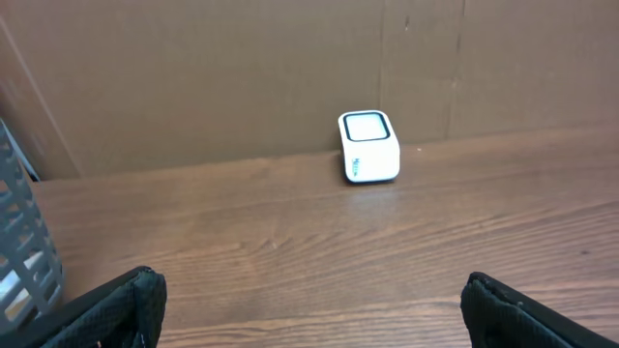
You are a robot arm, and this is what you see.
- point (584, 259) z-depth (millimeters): 358
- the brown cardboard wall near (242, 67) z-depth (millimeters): 583
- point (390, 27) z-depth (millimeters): 553
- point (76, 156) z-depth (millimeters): 667
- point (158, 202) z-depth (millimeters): 535
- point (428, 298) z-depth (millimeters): 331
